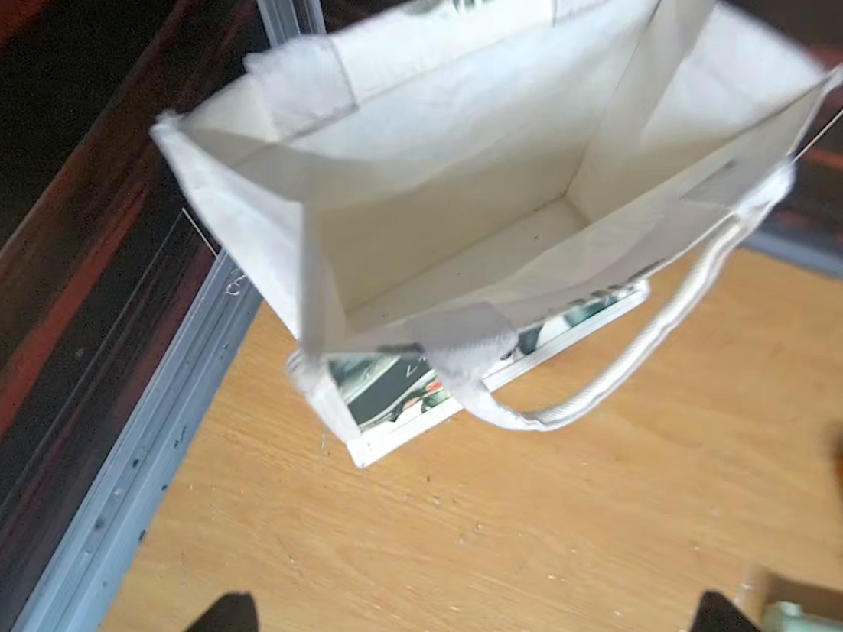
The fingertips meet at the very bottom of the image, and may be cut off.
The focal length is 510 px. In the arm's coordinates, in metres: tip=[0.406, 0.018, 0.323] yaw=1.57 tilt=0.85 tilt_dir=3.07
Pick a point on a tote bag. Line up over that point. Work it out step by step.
Tote bag: at (464, 182)
Where the gripper would land: (427, 562)
Error right in the image ~ 0.020 m
Error up in the image ~ 0.235 m
Image right, in the arm's axes = (cos(yaw), sin(yaw)) = (cos(1.57), sin(1.57)) = (0.001, 1.000)
Image up, in the arm's axes = (-sin(yaw), cos(yaw)) = (-1.000, 0.001)
Move = error right * image right + error up * image up = 0.020 * (0.001, 1.000) + 0.235 * (-1.000, 0.001) = (-0.235, 0.020) m
Target = tip + move = (0.406, 0.018) + (-0.235, 0.020) = (0.171, 0.038) m
Length of the move = sqrt((-0.235)**2 + 0.020**2) = 0.236 m
Lined up already (within 0.02 m)? 0.236 >= 0.02, so no
